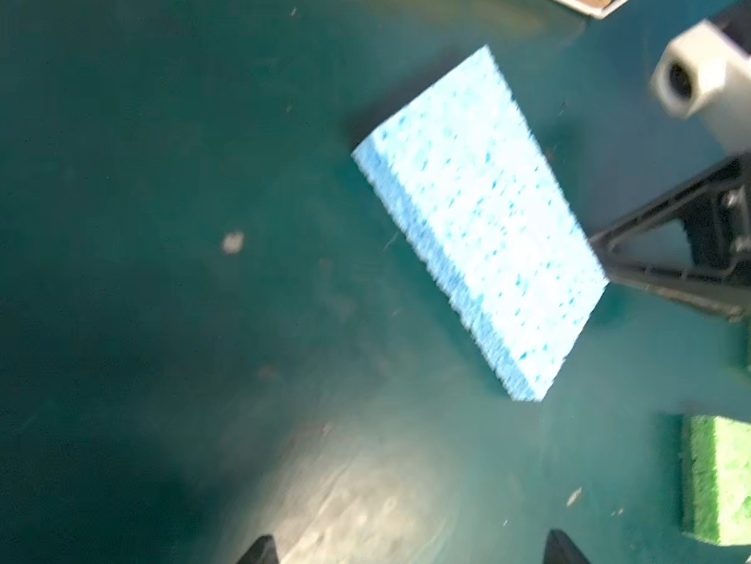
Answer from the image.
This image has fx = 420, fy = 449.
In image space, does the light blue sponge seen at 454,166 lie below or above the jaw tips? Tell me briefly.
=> In the photo, the light blue sponge seen at 454,166 is above the jaw tips.
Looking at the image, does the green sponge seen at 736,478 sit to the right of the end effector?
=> yes
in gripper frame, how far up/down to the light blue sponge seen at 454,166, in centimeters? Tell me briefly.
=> Shift 6.3 centimetres up.
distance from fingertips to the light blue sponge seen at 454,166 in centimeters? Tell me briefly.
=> Something like 12.3 centimetres.
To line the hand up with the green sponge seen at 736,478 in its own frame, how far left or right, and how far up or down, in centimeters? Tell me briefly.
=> You'd move 21.1 centimetres right and 11.9 centimetres down.
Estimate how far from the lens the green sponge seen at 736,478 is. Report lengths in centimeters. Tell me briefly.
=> Its depth is about 26.7 centimetres.
